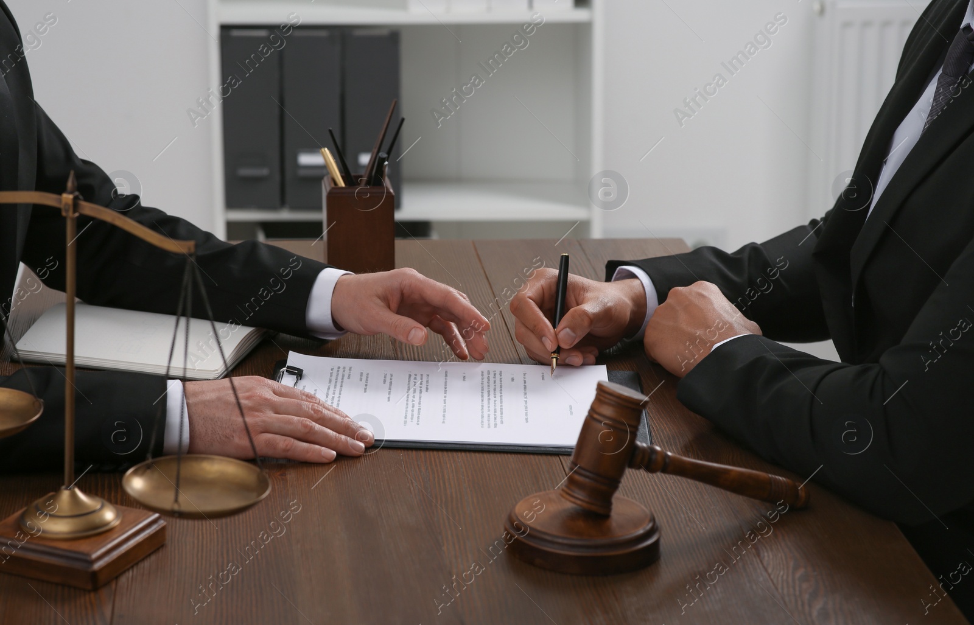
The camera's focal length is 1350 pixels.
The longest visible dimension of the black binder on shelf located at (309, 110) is 0.29 m.
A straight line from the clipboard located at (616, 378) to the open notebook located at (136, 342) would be 0.44 m long.
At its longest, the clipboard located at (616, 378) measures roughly 0.34 m.
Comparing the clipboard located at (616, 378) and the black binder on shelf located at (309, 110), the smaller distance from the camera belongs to the clipboard.
